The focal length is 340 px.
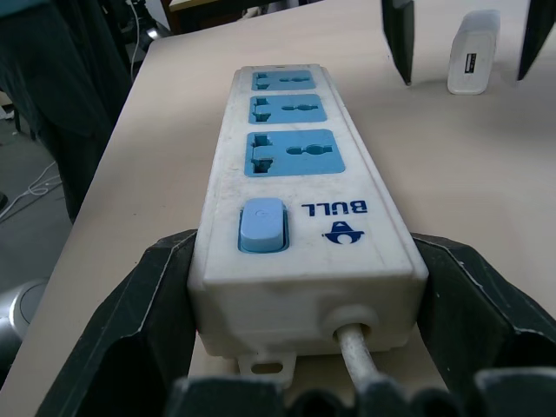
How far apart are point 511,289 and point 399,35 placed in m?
0.184

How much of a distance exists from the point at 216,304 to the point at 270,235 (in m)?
0.019

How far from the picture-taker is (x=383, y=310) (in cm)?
7.7

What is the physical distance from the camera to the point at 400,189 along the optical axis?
148mm

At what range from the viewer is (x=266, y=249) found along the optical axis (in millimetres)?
78

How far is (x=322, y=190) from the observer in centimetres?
9.7

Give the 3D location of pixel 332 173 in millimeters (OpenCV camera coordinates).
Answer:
(18, -10, 104)

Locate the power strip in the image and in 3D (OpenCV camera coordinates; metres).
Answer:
[300, 218], at (0.007, 0.003, 0.087)

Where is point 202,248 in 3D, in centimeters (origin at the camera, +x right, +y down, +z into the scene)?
(-1.7, 1.0, 8.1)

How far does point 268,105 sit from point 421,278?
102 mm

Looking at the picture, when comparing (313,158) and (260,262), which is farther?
(313,158)

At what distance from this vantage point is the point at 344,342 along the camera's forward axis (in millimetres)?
75

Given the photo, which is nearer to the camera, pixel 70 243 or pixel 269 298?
pixel 269 298

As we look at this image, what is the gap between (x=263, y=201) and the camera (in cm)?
8.7

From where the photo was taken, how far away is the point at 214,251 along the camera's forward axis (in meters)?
0.080

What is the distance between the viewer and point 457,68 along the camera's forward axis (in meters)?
0.204

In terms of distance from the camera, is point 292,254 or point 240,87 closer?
point 292,254

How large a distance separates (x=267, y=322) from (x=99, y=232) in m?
0.110
